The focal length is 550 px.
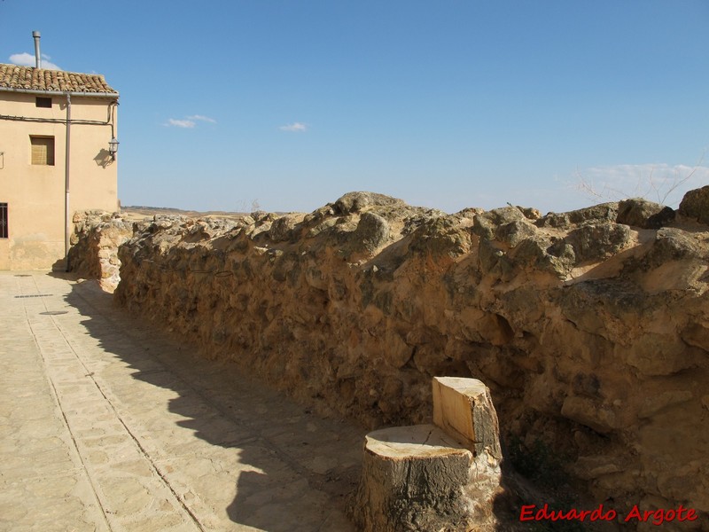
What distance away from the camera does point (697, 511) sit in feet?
9.05

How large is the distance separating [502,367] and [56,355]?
612 centimetres

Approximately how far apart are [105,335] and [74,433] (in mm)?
4070

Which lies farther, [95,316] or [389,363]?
[95,316]

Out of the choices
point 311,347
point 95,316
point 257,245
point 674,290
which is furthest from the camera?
point 95,316

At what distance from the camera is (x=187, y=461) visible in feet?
13.9

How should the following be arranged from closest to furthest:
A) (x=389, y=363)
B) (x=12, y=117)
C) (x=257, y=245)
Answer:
(x=389, y=363), (x=257, y=245), (x=12, y=117)

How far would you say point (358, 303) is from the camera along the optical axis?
16.4ft

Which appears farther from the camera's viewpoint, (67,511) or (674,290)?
(67,511)

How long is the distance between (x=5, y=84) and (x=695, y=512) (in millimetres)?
20290

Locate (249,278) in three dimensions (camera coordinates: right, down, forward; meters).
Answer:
(-1.28, 0.16, 6.68)

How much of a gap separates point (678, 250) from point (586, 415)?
1099mm

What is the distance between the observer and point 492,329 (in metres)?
3.89

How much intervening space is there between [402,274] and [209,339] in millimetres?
3618

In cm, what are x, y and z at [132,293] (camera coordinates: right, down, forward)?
(-410, 50, 1013)

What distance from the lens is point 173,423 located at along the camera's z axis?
5023 mm

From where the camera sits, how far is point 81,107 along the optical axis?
17.9 metres

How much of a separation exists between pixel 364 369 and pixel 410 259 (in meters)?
1.06

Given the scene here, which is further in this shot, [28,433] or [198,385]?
[198,385]

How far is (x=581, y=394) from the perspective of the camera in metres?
3.33

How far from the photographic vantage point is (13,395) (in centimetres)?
570

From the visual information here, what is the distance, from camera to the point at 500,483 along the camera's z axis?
10.1 ft

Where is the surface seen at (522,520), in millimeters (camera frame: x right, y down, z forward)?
(918, 1388, 3000)
